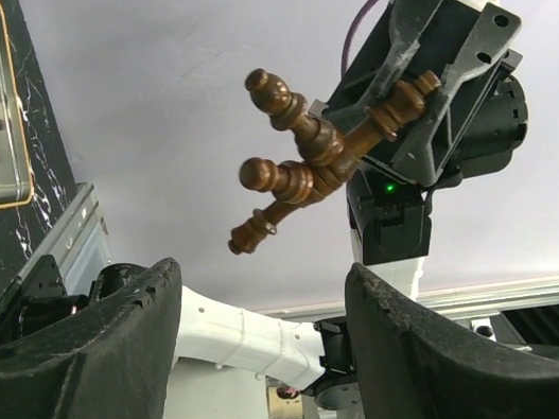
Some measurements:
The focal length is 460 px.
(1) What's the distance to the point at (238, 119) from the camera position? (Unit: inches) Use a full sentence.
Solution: The camera is separated from the point at (238, 119) by 26.0 in.
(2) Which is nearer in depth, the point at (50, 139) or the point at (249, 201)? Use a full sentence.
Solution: Of the two, the point at (50, 139) and the point at (249, 201), the one nearest the camera is the point at (50, 139).
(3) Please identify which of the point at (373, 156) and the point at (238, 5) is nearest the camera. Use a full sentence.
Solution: Of the point at (373, 156) and the point at (238, 5), the shallower in depth is the point at (373, 156).
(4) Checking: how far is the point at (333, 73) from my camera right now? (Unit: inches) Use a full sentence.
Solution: The photo places the point at (333, 73) at a depth of 25.3 in.
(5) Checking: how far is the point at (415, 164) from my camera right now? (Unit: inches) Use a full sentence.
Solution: Looking through the camera, the point at (415, 164) is about 8.6 in away.
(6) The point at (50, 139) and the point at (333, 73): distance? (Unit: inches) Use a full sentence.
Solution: As the crow flies, the point at (50, 139) to the point at (333, 73) is 15.3 in.
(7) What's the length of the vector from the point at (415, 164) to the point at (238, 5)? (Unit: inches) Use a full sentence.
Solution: The Euclidean distance from the point at (415, 164) to the point at (238, 5) measures 18.0 in.
